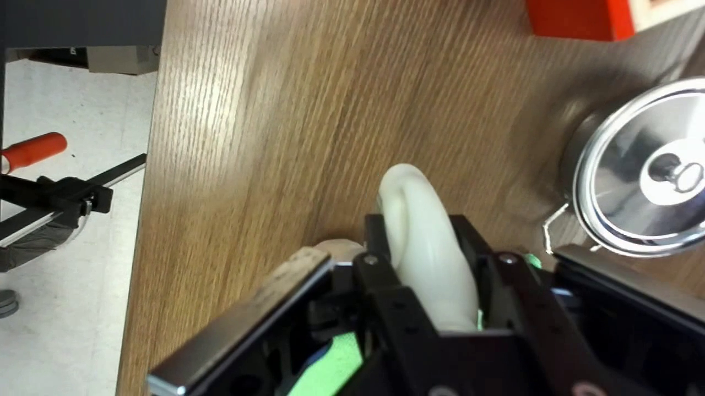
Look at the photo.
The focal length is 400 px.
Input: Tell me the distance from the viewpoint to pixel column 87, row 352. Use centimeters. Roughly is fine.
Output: 119
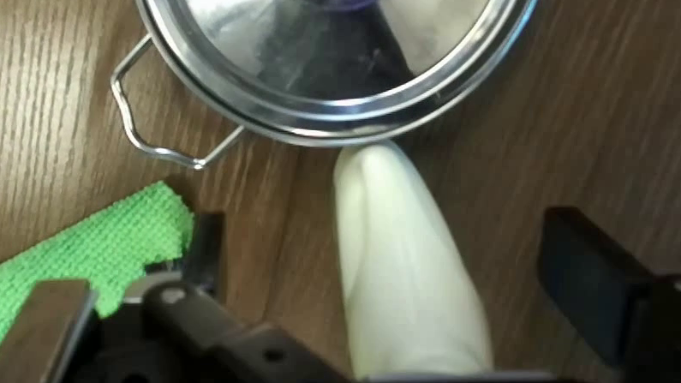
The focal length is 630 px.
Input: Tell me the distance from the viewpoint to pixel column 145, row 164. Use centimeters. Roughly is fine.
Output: 20
